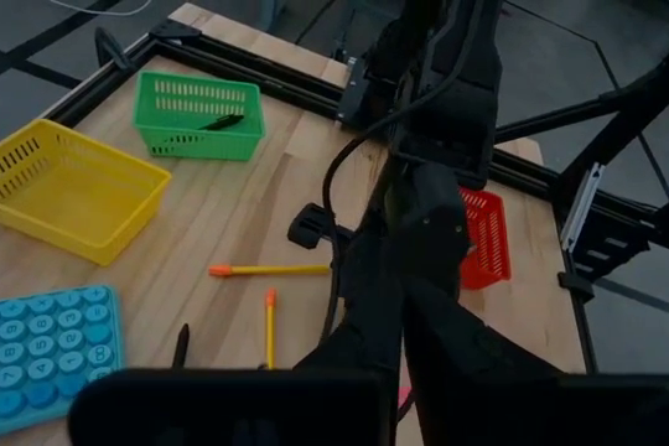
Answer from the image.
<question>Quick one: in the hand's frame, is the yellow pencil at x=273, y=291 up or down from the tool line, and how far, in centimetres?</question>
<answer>down 16.4 centimetres</answer>
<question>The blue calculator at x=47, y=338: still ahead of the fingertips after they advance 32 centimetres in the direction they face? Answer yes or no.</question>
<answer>no</answer>
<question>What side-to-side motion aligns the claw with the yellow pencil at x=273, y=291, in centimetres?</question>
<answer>left 11.9 centimetres</answer>
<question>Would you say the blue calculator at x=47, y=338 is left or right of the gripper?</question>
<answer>left</answer>
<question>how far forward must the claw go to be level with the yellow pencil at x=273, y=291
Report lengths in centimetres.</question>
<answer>29.7 centimetres</answer>
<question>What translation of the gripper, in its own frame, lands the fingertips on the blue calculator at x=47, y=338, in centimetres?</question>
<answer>left 27.7 centimetres / down 14.3 centimetres / forward 17.9 centimetres</answer>
